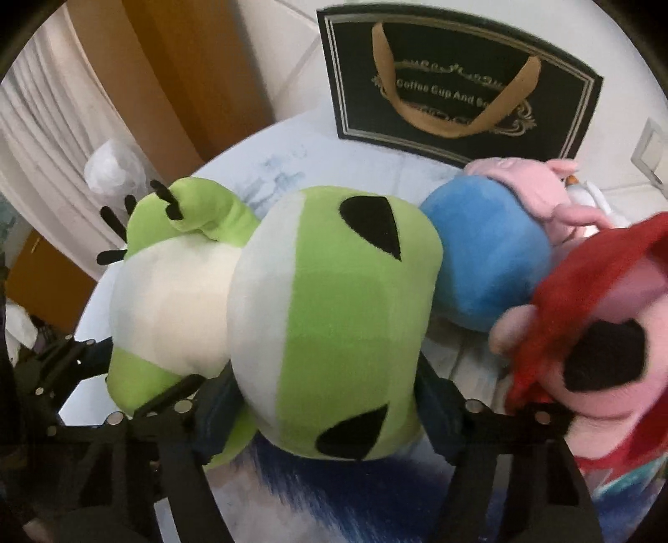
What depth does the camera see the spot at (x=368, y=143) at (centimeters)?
26.7

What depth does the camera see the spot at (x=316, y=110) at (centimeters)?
33.4

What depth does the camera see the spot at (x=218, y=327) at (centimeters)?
10.6

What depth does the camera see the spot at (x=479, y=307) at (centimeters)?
11.1

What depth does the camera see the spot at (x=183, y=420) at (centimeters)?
6.4

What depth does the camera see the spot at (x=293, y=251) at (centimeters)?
8.2

